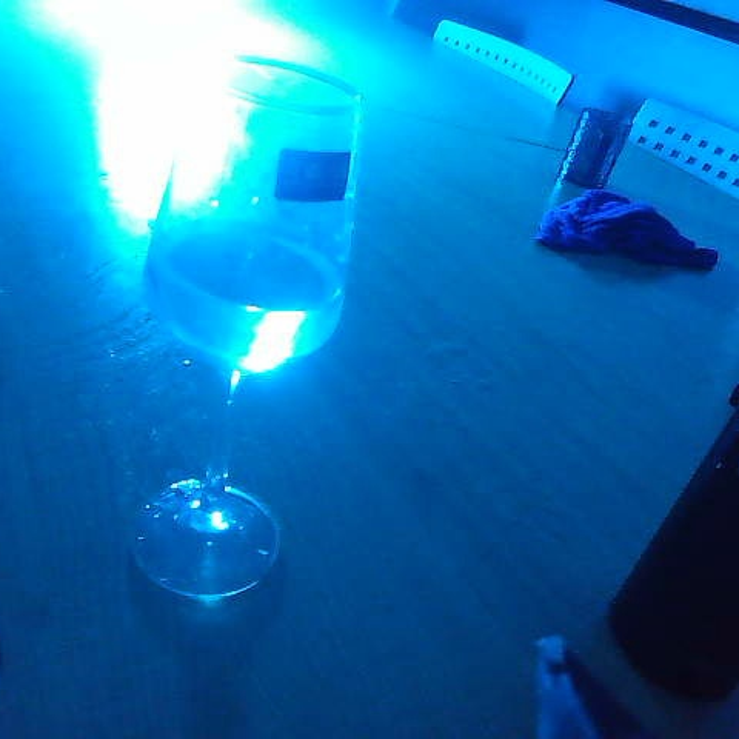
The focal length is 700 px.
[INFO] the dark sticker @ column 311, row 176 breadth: 1.5cm.
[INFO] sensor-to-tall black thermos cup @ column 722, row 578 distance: 29.6cm.
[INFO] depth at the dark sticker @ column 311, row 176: 22.0cm.
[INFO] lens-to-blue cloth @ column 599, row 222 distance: 79.1cm.
